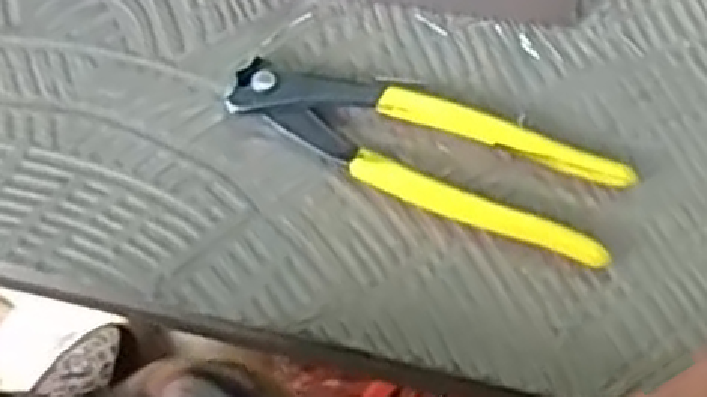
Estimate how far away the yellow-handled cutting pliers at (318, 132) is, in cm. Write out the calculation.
Edges: (226, 111), (602, 244)
Physical size across the view ≈ 15.8 cm
Size in pixels = √((602 - 226)² + (244 - 111)²) = 399 px
Focal length ≈ 1090 px
Depth = focal length · physical size / size in pixels = 1090 · 15.8 / 399 = 43.2 cm
